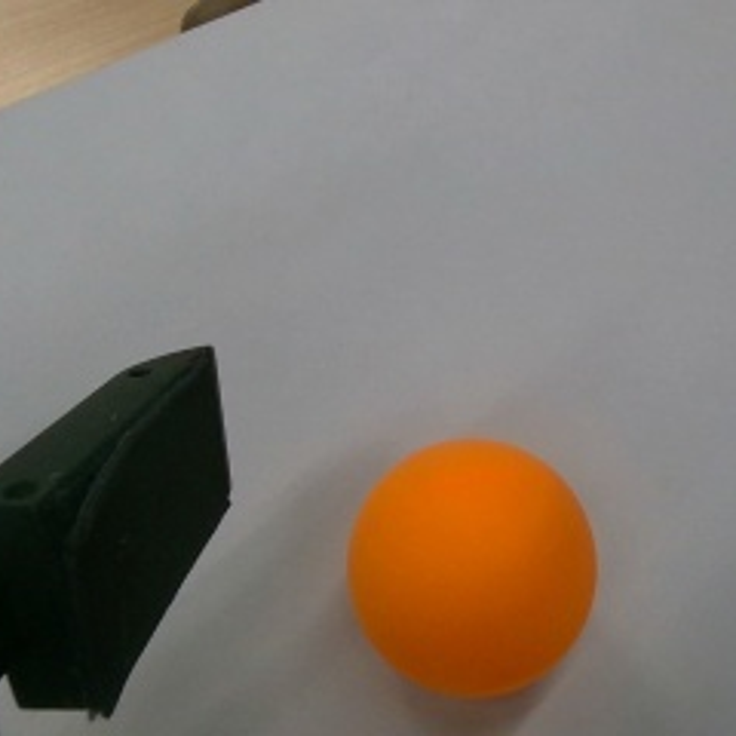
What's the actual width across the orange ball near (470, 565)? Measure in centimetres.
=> 3.9 cm, roughly.
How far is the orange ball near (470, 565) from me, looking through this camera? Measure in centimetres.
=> Its depth is about 9.6 cm.
